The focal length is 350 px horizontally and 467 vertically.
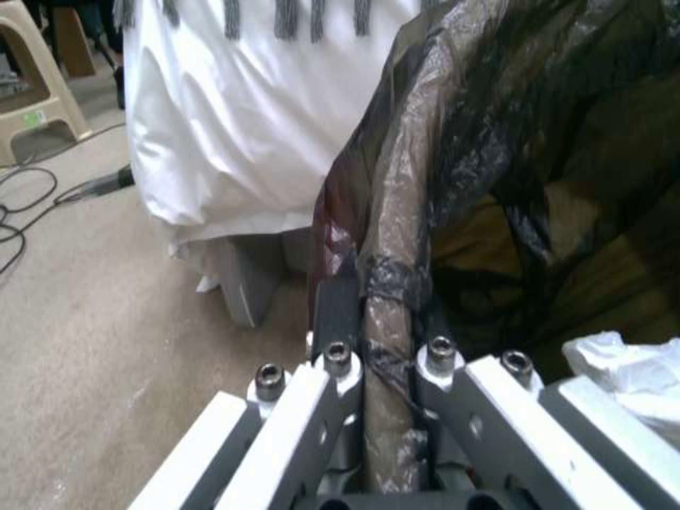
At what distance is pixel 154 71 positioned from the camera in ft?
1.225

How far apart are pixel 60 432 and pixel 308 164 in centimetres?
50.5

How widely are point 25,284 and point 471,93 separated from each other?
97.5 cm

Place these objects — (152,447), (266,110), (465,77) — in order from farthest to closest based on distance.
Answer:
1. (152,447)
2. (266,110)
3. (465,77)

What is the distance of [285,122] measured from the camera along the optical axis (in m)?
0.351

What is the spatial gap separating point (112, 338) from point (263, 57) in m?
0.530

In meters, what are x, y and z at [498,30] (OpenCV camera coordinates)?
(0.068, -0.072, 0.145)

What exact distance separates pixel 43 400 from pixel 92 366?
0.239 ft

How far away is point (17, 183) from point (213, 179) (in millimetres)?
1193

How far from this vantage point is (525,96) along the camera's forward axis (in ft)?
0.536

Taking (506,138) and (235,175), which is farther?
(235,175)

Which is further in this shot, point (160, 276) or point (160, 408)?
point (160, 276)

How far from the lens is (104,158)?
123.4cm

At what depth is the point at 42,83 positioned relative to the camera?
1.314 meters

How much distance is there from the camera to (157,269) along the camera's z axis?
76.3cm

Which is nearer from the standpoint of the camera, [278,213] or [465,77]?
[465,77]

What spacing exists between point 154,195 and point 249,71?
181mm

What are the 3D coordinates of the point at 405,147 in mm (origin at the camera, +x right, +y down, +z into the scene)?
(25, -30, 127)

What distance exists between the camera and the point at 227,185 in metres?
0.391

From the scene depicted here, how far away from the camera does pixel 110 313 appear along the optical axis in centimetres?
68.4

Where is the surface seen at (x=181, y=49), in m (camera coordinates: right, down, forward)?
(-0.162, -0.161, 0.355)

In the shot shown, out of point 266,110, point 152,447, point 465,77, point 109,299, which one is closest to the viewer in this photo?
point 465,77

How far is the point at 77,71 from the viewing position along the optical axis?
2.098 metres
